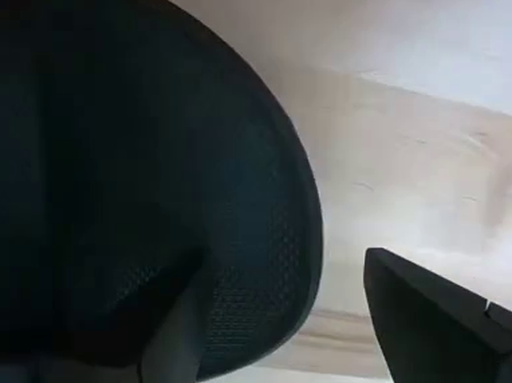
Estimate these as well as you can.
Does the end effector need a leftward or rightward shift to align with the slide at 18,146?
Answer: Confirmed: left.
